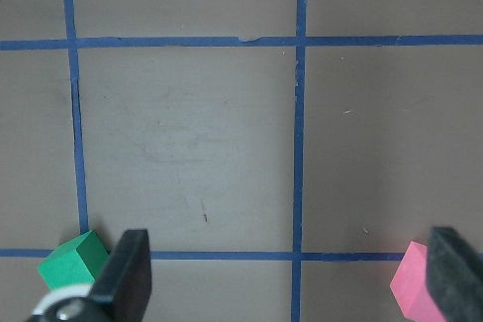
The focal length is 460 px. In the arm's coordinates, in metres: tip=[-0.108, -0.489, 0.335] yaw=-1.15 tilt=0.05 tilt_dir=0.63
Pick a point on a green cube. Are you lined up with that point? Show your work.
Green cube: at (78, 261)
Going straight down, the gripper lands at: (276, 112)
Offset right in the image: about -0.205 m
Offset up in the image: about -0.145 m
Image right, in the arm's axes = (cos(yaw), sin(yaw)) = (cos(-1.15), sin(-1.15)) = (0.408, -0.913)
Image up, in the arm's axes = (-sin(yaw), cos(yaw)) = (0.913, 0.408)
Move = offset right * image right + offset up * image up = -0.205 * (0.408, -0.913) + (-0.145) * (0.913, 0.408) = (-0.216, 0.128) m
Goal = tip + move = (-0.108, -0.489) + (-0.216, 0.128) = (-0.324, -0.361) m
Length of the move = sqrt((-0.216)^2 + 0.128^2) = 0.251 m
Lined up (within 0.02 m)? 0.251 >= 0.02, so no
